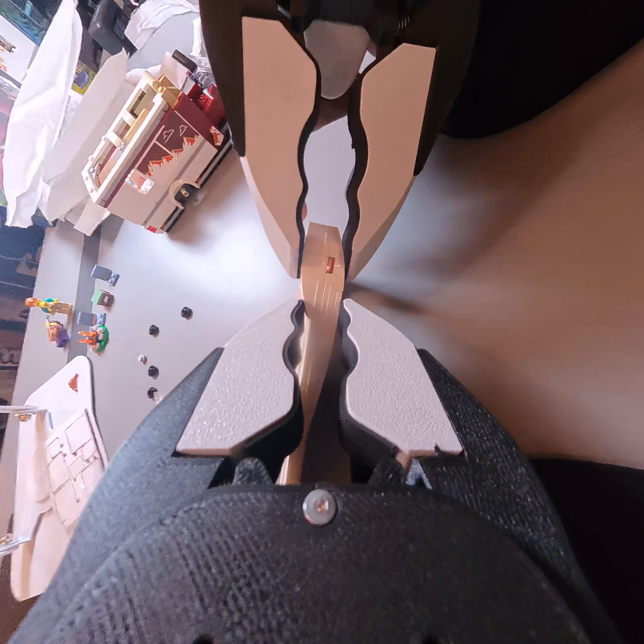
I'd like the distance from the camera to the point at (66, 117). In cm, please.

33.8

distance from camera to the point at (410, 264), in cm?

17.5

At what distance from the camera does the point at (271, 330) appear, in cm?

10.4

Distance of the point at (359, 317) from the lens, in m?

0.112

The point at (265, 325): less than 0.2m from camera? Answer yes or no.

yes

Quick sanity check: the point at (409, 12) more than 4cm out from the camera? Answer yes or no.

yes

